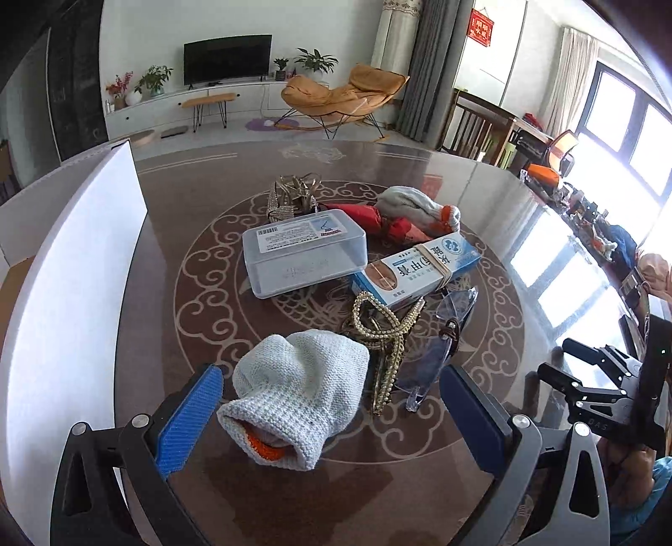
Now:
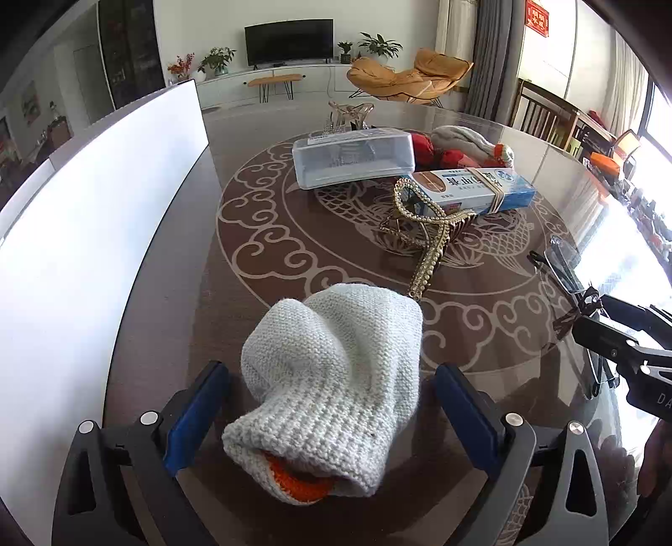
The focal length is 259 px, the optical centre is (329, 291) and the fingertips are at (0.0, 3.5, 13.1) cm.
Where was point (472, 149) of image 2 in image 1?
[419, 216]
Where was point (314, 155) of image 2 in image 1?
[268, 267]
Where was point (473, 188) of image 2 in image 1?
[423, 274]
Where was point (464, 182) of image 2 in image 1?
[414, 267]
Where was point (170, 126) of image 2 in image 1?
[110, 206]
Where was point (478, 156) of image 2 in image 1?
[424, 221]
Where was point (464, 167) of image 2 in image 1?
[412, 244]
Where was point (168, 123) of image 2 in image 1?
[108, 203]
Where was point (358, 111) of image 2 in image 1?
[304, 183]
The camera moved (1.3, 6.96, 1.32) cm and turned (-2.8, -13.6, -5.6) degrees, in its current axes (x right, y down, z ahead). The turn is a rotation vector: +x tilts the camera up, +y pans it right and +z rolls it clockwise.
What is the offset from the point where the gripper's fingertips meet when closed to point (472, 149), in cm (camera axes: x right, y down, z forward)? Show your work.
Match in image 1: (419, 216)
Lens distortion: too large to triangulate
Depth by eye ~ 21.4 cm
Right of the camera ~ 15.2 cm
Down from the camera ~ -15.1 cm
Offset = (right, down, depth) - fingertips = (15.2, -15.1, 21.4) - (0.0, 3.5, 13.1) = (15.2, -18.6, 8.3) cm
If I closed now, would that point be between the fingertips? no
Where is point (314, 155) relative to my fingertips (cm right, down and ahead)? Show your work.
Match in image 1: (268, 267)
Lens distortion: too large to triangulate
Depth by eye ~ 16.4 cm
Right of the camera ~ -1.1 cm
Down from the camera ~ -9.6 cm
Offset = (right, down, depth) - fingertips = (-1.1, -9.6, 16.4) - (0.0, 3.5, 13.1) = (-1.1, -13.1, 3.3) cm
If I closed now, would that point be between the fingertips? no
